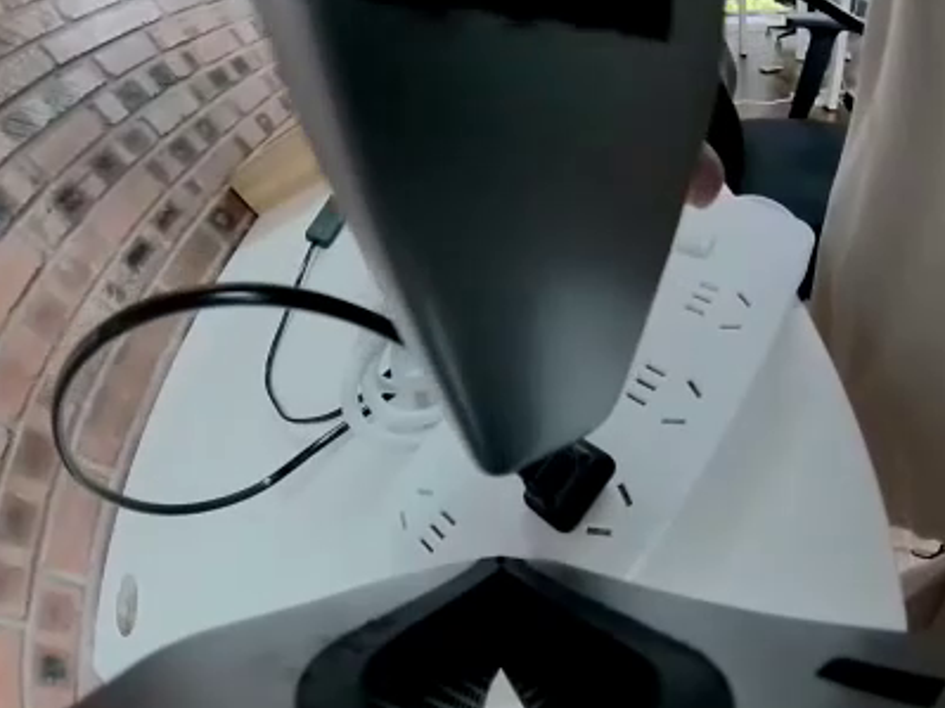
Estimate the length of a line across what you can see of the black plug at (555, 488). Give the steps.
Real size ~ 2.6 cm
Edges: (537, 513), (590, 443)
Apparent size = sqrt((590 - 537)**2 + (513 - 443)**2) = 88 px
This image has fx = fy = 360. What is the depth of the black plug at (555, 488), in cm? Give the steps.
Depth = focal length * real size / apparent size = 360 * 2.6 / 88 = 10.6 cm
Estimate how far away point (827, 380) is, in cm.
12.2
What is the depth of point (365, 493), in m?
0.17
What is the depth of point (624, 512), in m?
0.10
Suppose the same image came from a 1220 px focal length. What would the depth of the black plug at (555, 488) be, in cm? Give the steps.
Depth = focal length * real size / apparent size = 1220 * 2.6 / 88 = 36.0 cm
